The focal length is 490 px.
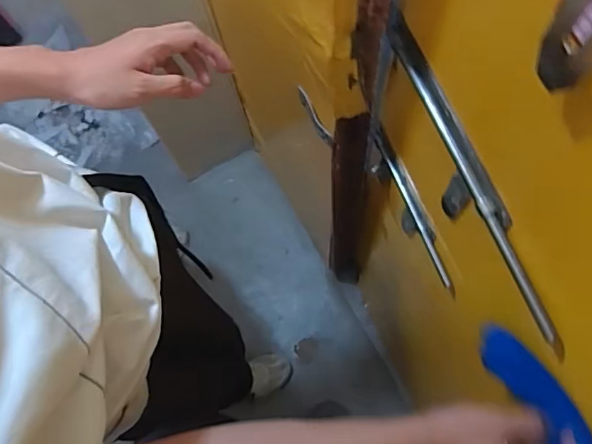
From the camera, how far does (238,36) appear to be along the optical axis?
1.190m

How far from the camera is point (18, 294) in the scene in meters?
0.301

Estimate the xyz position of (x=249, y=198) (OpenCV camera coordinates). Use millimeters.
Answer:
(-142, -72, 1523)

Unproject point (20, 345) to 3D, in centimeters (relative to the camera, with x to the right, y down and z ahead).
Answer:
(-14.9, 6.7, 27.3)

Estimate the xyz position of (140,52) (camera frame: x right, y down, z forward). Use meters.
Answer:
(-0.130, -0.142, 0.430)

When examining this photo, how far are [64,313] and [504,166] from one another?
398mm

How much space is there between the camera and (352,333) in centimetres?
139.8

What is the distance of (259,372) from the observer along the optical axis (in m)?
1.324

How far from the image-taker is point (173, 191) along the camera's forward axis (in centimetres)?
157.4

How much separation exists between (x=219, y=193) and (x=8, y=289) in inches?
49.45

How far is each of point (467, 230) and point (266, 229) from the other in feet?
3.167

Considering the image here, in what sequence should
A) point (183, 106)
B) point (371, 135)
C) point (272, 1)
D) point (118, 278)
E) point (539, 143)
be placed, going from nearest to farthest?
point (118, 278), point (539, 143), point (371, 135), point (272, 1), point (183, 106)

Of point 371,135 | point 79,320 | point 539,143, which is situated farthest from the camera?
point 371,135

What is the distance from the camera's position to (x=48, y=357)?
28.0 cm

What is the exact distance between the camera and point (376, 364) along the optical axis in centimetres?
131.9

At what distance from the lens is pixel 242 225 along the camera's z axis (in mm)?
1529

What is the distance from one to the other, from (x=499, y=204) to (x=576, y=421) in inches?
7.91

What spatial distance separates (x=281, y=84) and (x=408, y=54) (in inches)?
31.94

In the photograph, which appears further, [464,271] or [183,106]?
[183,106]

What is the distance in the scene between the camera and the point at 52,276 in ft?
1.091

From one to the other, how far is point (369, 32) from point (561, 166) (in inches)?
8.73

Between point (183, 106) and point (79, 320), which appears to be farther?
point (183, 106)

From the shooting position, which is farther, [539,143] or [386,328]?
[386,328]
